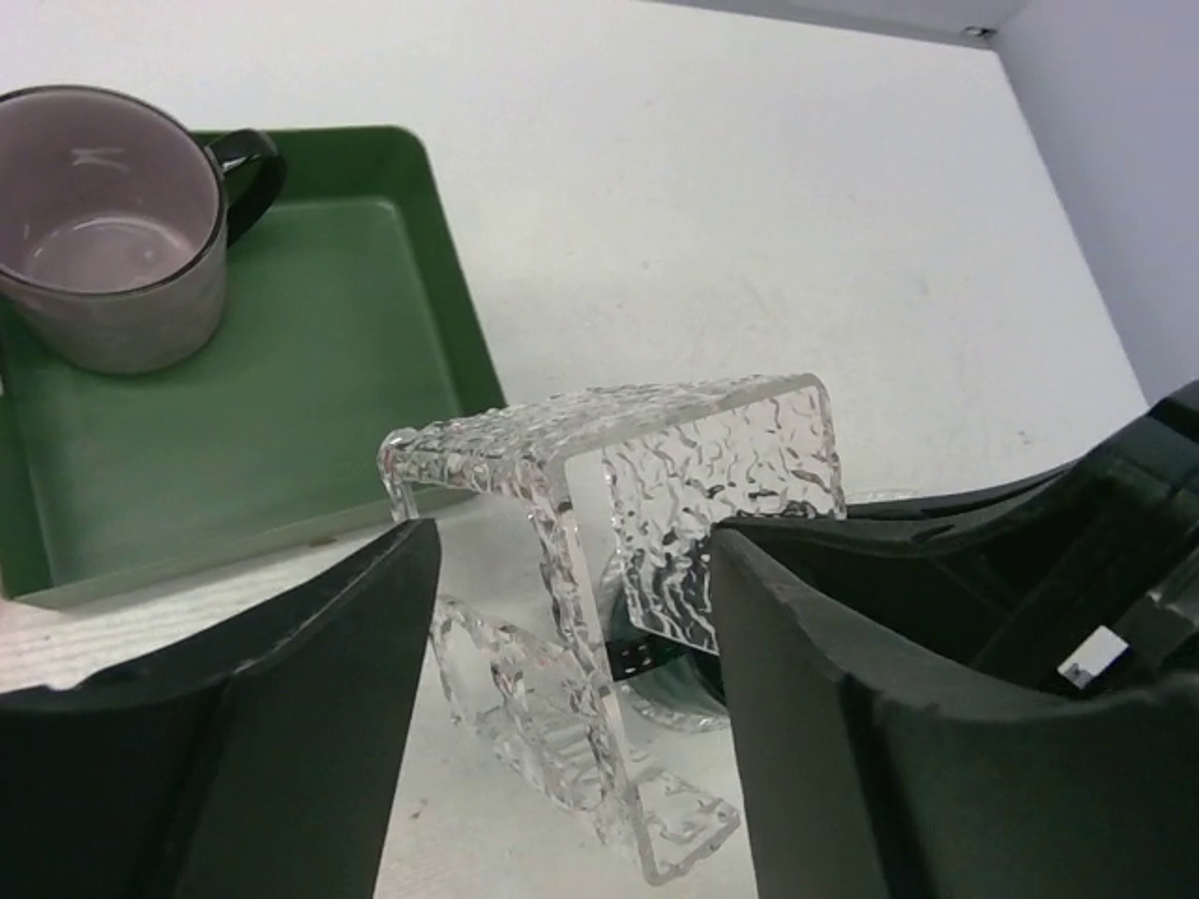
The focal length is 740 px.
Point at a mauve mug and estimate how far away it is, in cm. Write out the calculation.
Location: (118, 216)
Edge pixels: (78, 366), (151, 107)
Span in the image = sqrt((151 - 78)**2 + (366 - 107)**2) = 269 px
Real span ~ 11.2 cm
Distance from the camera = focal length * real span / span in the image = 740 * 11.2 / 269 = 30.8 cm
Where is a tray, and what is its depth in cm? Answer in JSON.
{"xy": [222, 457], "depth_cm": 33.7}
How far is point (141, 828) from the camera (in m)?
0.060
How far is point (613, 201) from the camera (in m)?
0.476
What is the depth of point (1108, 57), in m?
0.675
